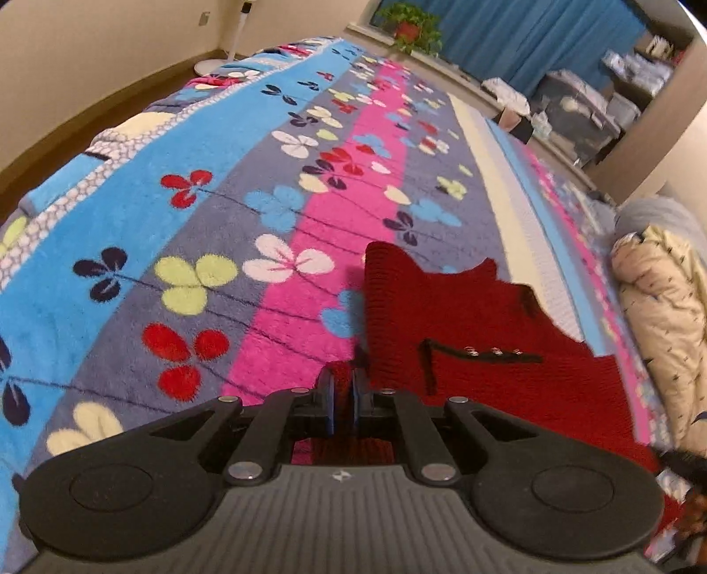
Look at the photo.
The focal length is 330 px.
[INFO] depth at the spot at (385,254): 286 mm
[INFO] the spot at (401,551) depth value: 39 mm
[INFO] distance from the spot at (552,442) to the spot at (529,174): 1238 mm
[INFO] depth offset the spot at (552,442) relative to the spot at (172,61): -1170 mm
